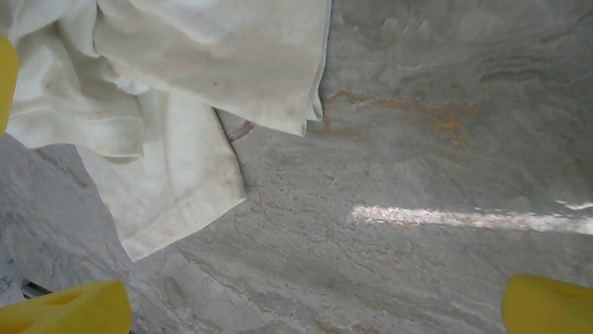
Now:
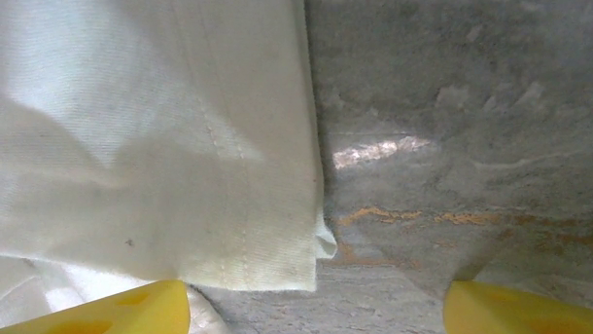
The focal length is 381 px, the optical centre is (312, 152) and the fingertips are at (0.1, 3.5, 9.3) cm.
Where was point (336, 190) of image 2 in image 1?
[330, 76]
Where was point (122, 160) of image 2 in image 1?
[229, 39]
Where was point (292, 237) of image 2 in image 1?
[298, 89]
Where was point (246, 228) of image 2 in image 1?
[276, 82]
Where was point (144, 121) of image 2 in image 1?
[248, 17]
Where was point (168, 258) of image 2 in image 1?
[231, 96]
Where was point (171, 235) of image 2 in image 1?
[238, 83]
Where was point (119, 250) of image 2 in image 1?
[208, 86]
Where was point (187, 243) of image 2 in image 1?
[244, 87]
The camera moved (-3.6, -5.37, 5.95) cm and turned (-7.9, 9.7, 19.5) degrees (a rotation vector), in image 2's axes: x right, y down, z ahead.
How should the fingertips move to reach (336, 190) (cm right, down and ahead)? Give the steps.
In image 1: (330, 76)
Lens distortion: small
With the camera's turn undone = (330, 76) rotated by (7.9, -9.7, -19.5) degrees = (229, 29)
Parallax in y = 29 - 190 = -161 px
Pixels from centre = 29 - 152 = -123 px
Depth = (focal length × move down - pixels from centre × move ahead) / parallax = (381 × (-5.37) - (-123) × 5.95) / (-161) = (-2045.97 - (-731.85)) / (-161) = -1314.12 / (-161) = 8.2 cm
Right of the camera = (x - centre x) × depth / focal length = (336 - 312) × 8.2 / 381 = 0.5 cm
Down from the camera = (y - centre y) × depth / focal length = (190 - 152) × 8.2 / 381 = 0.8 cm
Offset = (right, down, depth) - fingertips = (0.5, 0.8, 8.2) - (0.1, 3.5, 9.3) = (0.4, -2.7, -1.1) cm
Would closing now pinch that exact spot? no
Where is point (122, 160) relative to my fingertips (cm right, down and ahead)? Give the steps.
In image 1: (229, 39)
Lens distortion: small
With the camera's turn undone = (229, 39) rotated by (7.9, -9.7, -19.5) degrees = (106, 21)
Parallax in y = 21 - 160 = -139 px
Pixels from centre = 21 - 152 = -131 px
Depth = (focal length × move down - pixels from centre × move ahead) / parallax = (381 × (-5.37) - (-131) × 5.95) / (-139) = (-2045.97 - (-779.45)) / (-139) = -1266.52 / (-139) = 9.1 cm
Right of the camera = (x - centre x) × depth / focal length = (122 - 312) × 9.1 / 381 = -4.5 cm
Down from the camera = (y - centre y) × depth / focal length = (160 - 152) × 9.1 / 381 = 0.2 cm
Offset = (right, down, depth) - fingertips = (-4.5, 0.2, 9.1) - (0.1, 3.5, 9.3) = (-4.6, -3.3, -0.2) cm
Would closing now pinch that exact spot? no
